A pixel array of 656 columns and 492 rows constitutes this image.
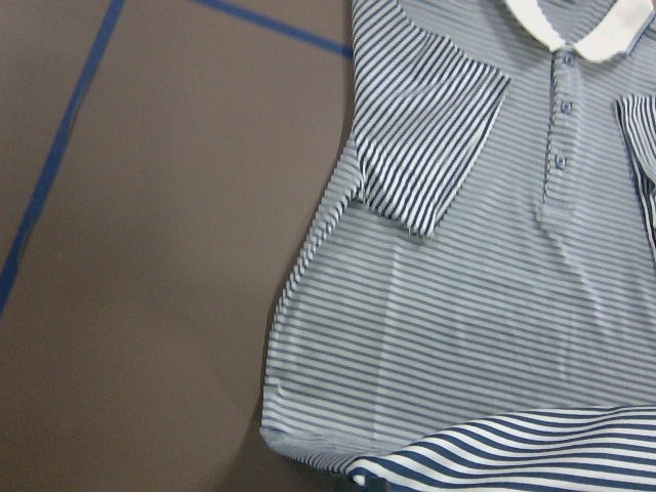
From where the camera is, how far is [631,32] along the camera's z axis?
1.538 feet

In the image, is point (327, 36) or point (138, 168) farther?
point (327, 36)

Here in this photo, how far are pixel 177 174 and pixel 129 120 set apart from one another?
0.06 metres

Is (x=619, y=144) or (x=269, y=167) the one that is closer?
(x=269, y=167)

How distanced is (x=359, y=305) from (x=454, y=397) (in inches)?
3.95

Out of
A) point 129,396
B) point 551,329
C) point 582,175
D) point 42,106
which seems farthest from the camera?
point 582,175

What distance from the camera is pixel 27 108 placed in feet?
1.13

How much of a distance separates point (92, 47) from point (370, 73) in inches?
8.65

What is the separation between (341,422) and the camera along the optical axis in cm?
34.7

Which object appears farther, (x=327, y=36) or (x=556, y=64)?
(x=556, y=64)

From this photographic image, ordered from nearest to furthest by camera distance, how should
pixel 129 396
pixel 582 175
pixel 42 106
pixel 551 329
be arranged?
pixel 129 396
pixel 42 106
pixel 551 329
pixel 582 175

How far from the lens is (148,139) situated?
35.9cm

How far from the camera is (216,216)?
0.36m

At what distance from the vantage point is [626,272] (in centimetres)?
41.8

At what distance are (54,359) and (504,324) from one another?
13.09 inches

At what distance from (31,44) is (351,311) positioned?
312 millimetres

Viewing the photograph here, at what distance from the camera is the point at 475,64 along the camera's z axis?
1.398ft

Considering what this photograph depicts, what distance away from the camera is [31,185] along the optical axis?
33.7 cm

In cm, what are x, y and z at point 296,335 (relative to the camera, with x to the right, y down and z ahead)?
(-2.3, 6.4, 35.3)

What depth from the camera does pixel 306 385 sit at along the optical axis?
1.141ft

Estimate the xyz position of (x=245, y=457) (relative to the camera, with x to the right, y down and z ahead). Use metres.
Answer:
(-0.058, 0.145, 0.332)

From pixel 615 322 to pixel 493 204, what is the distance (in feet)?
0.47

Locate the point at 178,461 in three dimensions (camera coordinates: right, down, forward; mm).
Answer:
(-102, 145, 324)
